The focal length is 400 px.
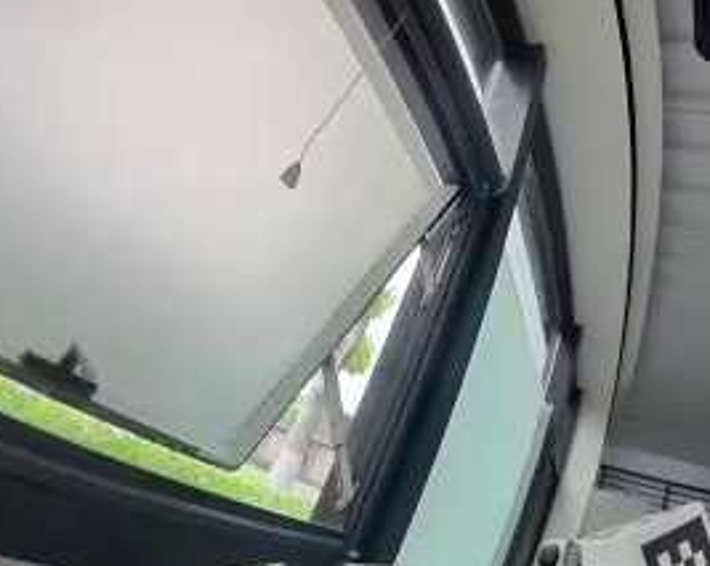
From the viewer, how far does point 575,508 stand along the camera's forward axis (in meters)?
2.456

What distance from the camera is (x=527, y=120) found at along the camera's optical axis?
103.6cm

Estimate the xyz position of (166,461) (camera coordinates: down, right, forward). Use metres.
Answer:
(0.303, -0.331, 0.605)

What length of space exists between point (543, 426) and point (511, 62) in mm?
1778

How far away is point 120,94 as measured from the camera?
47.7 centimetres

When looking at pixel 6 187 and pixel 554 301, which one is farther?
pixel 554 301

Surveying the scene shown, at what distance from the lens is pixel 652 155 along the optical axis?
1430 mm

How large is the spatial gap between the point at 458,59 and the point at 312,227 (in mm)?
391

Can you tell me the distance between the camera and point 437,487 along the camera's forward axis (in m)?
1.019

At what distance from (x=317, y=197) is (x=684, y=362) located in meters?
3.134

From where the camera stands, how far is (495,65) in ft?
4.090

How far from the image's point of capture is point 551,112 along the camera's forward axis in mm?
1414

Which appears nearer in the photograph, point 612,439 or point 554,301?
point 554,301

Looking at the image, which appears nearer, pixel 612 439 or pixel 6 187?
pixel 6 187

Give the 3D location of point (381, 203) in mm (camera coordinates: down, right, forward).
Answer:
(-163, 54, 831)

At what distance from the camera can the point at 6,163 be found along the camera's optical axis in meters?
0.404

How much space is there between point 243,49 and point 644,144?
5.061 ft

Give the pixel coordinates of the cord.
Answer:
(293,174)
